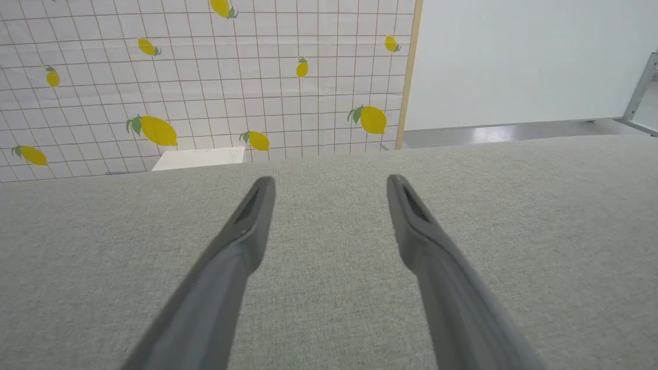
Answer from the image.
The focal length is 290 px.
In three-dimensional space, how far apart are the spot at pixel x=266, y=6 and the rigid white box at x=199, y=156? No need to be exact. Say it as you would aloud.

forty-two centimetres

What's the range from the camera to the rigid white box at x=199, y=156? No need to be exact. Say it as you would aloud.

seventy-seven centimetres

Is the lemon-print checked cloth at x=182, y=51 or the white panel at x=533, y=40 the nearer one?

the lemon-print checked cloth

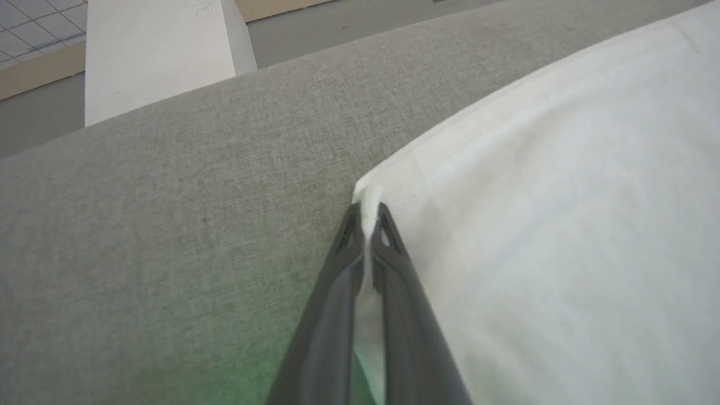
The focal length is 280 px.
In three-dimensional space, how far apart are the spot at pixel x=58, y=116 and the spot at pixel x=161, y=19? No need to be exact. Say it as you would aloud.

thirty-six centimetres

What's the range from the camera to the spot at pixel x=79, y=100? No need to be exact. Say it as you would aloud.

fifty-four centimetres

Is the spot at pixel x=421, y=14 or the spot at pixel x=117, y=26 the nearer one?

the spot at pixel x=117, y=26

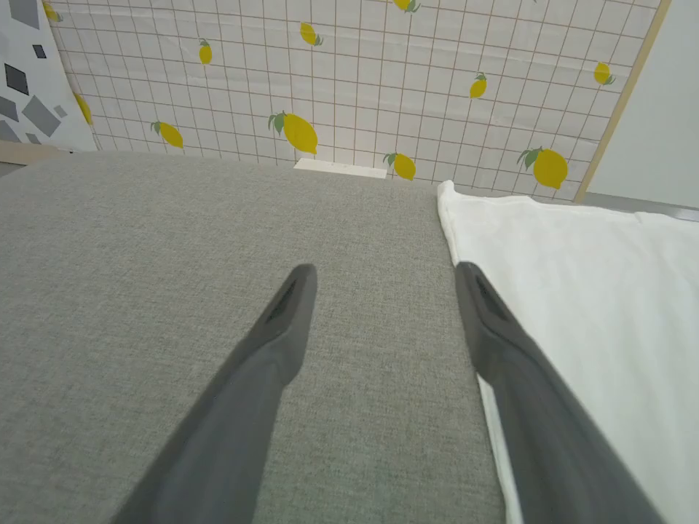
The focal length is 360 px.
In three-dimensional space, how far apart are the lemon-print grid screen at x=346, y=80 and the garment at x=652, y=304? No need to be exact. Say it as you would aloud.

seventy-two centimetres

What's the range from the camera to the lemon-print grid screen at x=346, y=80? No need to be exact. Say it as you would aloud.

seventy-six centimetres

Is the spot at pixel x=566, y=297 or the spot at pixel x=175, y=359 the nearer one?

the spot at pixel x=175, y=359

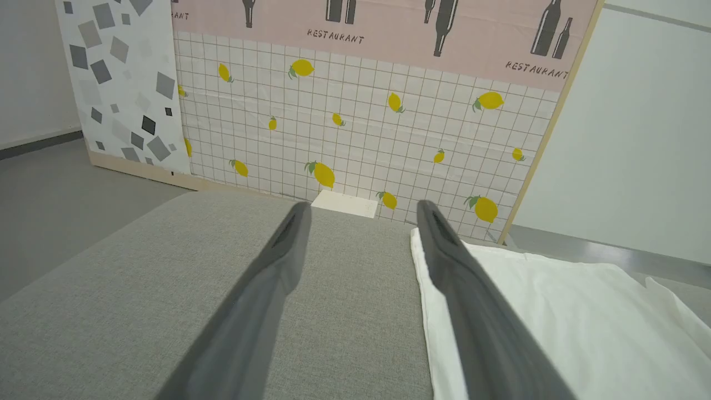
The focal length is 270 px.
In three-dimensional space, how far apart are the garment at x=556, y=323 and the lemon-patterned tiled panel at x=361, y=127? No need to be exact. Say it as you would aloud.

seventy-four centimetres

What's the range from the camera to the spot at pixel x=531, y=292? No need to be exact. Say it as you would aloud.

thirty-six centimetres

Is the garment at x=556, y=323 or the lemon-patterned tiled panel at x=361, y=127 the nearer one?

the garment

